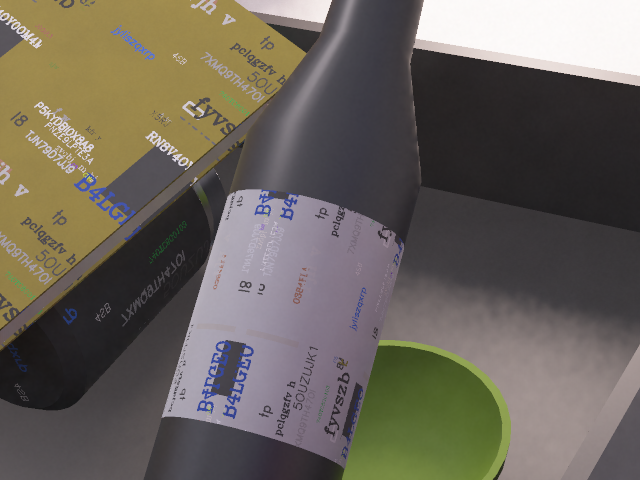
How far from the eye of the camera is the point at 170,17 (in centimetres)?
64.1

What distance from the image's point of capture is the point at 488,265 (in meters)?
0.68

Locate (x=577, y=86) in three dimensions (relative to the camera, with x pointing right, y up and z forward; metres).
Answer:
(0.103, 0.061, 0.658)

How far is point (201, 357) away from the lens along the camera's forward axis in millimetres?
506

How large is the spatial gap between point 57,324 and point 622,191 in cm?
23.9

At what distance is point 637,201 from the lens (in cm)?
67.7

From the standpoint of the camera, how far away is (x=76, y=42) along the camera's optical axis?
63.9 cm

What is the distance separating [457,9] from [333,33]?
33.0cm

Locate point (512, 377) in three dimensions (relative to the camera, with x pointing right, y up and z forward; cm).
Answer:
(7.3, -5.2, 62.5)

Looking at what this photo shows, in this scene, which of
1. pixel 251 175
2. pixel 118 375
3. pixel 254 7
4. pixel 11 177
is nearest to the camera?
pixel 251 175

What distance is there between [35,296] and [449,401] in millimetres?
153

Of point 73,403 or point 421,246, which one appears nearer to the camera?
point 73,403

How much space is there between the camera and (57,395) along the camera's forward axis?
622 millimetres

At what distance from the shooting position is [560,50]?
2.676 feet

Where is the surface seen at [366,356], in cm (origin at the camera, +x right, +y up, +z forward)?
(1.5, -3.6, 51.6)

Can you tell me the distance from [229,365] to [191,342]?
0.067 feet

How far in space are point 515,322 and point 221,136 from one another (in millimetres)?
140

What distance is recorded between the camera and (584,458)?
19.15 inches

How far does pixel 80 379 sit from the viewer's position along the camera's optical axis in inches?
24.25

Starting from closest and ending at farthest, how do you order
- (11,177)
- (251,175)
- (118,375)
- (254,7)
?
1. (251,175)
2. (11,177)
3. (118,375)
4. (254,7)

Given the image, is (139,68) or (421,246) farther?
(421,246)

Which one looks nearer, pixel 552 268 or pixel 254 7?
pixel 552 268

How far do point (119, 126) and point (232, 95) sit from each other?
44mm
